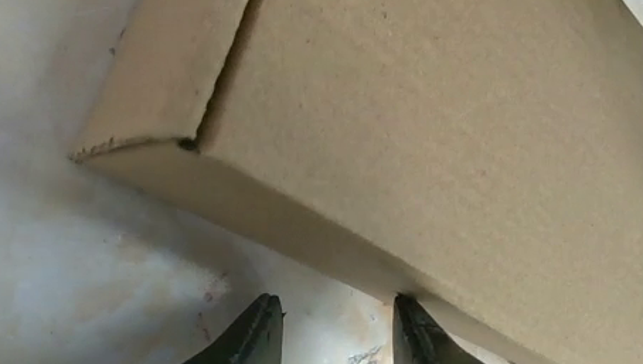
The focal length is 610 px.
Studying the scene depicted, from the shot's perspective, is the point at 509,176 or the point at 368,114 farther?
the point at 509,176

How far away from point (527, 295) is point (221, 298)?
6.9 cm

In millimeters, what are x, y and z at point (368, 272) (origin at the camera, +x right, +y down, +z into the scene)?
(10, 20, 131)

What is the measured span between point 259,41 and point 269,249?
0.236 ft

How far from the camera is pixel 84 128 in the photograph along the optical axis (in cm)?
12.4

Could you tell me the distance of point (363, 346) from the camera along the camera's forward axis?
0.170 metres

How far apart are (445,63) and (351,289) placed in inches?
2.97

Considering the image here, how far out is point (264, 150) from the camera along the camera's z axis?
0.090 meters

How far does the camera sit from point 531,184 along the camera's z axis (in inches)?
5.07

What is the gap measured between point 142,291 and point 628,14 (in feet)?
0.447

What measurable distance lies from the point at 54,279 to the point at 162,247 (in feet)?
0.076

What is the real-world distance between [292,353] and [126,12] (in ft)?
0.294

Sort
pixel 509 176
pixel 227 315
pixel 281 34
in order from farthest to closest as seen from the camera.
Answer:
pixel 227 315
pixel 509 176
pixel 281 34

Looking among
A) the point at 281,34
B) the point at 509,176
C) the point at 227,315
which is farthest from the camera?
the point at 227,315

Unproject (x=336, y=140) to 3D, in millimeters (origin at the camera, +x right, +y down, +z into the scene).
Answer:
(2, -6, 98)

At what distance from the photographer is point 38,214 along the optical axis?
0.121m

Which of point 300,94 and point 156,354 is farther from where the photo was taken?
point 156,354

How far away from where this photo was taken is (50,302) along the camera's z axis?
4.78 inches

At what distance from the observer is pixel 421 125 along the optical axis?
11.0 centimetres

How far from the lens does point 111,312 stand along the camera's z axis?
129 mm

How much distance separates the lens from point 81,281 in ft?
0.411

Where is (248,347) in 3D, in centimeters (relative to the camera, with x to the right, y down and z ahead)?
(-1.3, 2.9, 10.6)

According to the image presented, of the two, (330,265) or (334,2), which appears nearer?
(334,2)
